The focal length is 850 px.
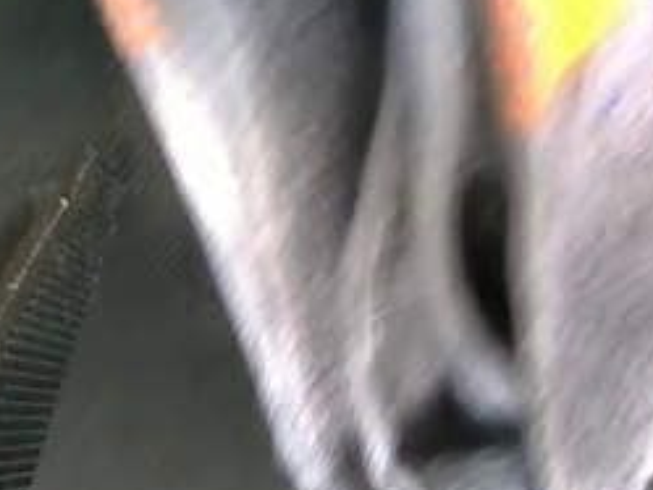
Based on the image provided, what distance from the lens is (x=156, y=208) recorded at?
0.130 m

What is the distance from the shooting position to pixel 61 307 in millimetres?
106

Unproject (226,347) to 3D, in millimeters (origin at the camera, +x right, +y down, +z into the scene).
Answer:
(-17, 17, 143)

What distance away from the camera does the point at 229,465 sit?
15.1cm

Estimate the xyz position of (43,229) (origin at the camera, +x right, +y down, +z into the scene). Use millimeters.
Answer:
(-34, -2, 103)

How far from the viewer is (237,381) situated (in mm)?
146

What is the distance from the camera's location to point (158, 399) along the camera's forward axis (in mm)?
141

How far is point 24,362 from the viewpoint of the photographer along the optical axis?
0.093 m

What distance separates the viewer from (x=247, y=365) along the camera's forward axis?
0.480 ft

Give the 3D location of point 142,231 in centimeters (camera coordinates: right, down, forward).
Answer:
(-2.8, -0.2, 13.0)

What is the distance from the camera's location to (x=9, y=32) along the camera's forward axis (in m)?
0.112

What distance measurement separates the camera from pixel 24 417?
94mm
